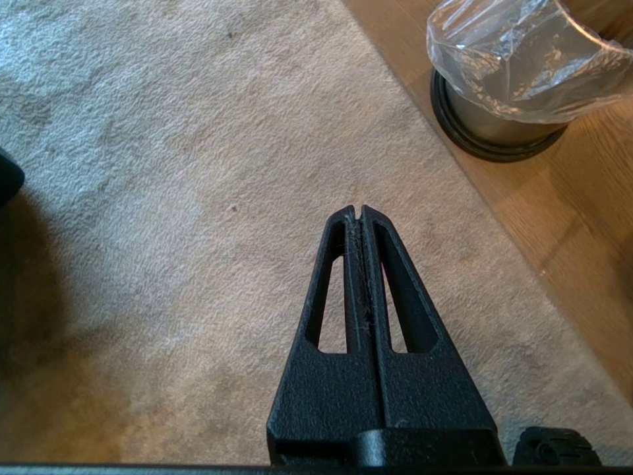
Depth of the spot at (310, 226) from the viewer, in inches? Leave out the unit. 26.4
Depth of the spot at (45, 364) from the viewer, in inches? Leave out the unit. 25.7
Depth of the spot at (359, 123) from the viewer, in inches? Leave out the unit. 27.2
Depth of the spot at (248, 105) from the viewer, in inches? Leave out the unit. 27.2
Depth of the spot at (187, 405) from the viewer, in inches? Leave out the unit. 25.5
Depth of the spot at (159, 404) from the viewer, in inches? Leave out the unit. 25.5
